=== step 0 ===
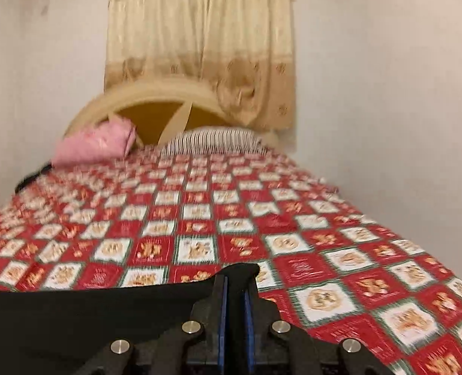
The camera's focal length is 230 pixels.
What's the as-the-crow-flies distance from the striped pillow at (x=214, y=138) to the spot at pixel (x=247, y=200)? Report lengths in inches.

32

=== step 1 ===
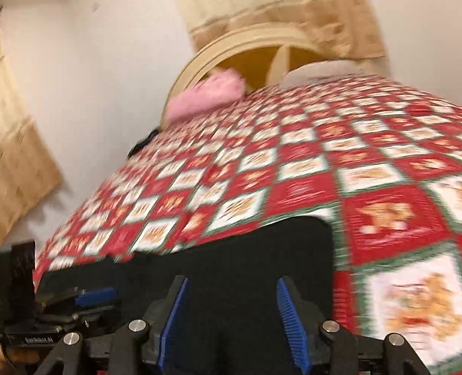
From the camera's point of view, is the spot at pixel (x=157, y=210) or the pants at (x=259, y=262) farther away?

spot at pixel (x=157, y=210)

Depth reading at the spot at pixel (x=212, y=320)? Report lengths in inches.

6

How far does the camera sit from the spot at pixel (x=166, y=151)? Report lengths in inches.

38

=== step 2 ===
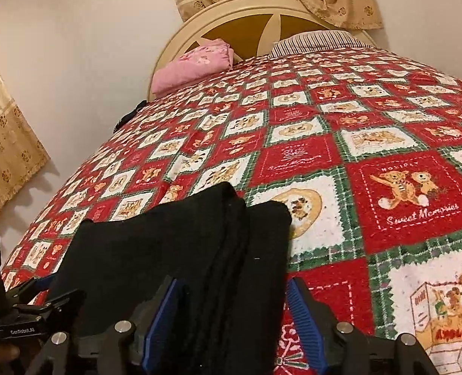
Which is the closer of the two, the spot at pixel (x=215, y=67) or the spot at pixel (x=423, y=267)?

spot at pixel (x=423, y=267)

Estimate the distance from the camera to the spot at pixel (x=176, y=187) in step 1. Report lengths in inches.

21

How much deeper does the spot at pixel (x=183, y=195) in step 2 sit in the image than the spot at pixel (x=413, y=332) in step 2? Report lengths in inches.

9

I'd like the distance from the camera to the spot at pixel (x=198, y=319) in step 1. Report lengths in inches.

6

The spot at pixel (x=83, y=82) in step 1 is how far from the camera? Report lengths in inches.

68

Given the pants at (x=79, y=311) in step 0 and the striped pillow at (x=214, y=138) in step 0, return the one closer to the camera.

pants

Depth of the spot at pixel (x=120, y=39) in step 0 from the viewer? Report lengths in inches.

54

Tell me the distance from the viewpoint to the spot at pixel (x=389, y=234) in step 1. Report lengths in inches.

6

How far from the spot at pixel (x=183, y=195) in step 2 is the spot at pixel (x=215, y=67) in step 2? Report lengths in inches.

49

